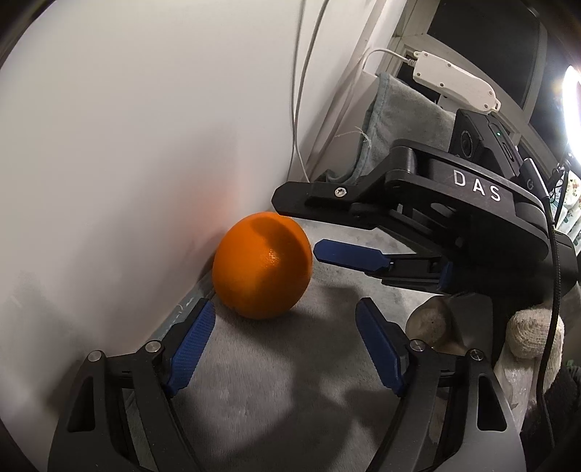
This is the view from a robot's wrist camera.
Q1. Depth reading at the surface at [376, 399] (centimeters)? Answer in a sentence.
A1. It's 11.7 cm away.

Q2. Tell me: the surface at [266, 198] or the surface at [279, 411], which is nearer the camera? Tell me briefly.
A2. The surface at [279, 411].

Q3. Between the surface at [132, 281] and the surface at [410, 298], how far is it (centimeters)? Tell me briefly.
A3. Somewhere around 24.2 cm.

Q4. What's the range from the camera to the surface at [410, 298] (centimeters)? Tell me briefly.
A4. Estimated at 20.7 cm.

